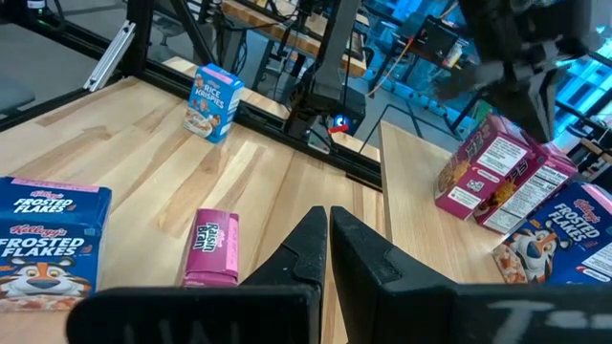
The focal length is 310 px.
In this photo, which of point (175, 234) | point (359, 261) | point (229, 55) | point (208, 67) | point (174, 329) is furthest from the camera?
point (229, 55)

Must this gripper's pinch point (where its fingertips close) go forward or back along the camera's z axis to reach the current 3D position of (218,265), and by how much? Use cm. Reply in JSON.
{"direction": "forward", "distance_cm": 13.3}

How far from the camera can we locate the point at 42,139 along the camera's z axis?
0.426 metres

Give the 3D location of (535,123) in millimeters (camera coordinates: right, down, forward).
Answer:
(243, -47, 321)

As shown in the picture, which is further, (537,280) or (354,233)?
(537,280)

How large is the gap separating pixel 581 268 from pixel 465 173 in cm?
14.6

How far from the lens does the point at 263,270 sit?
0.063 m

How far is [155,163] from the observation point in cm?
47.6

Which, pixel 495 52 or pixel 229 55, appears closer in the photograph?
pixel 495 52

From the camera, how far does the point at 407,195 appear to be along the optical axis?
16.01 inches

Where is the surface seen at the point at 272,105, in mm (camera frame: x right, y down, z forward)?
(-81, -163, 798)

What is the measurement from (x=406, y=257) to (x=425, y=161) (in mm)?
490

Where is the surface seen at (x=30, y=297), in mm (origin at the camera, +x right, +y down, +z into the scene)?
(-250, 118, 280)

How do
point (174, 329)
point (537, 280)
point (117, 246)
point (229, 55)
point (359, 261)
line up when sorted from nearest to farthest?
point (174, 329) → point (359, 261) → point (537, 280) → point (117, 246) → point (229, 55)

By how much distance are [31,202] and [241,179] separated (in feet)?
1.002

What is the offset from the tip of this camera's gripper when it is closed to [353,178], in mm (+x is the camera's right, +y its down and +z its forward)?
(99, 2, 572)

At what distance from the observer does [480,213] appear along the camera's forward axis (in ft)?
1.376

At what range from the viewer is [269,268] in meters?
0.064

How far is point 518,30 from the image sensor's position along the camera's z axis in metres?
0.299

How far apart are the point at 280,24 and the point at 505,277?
1.450 m

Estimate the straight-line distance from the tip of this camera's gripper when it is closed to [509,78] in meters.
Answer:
0.298

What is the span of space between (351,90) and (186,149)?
201.4cm

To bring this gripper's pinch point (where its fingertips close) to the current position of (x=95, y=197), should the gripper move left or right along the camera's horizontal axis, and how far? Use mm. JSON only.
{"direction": "left", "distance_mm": 194}

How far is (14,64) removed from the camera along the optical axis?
0.674 meters

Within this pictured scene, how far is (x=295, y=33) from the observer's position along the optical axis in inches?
61.59

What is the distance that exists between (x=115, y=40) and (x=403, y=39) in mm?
3586
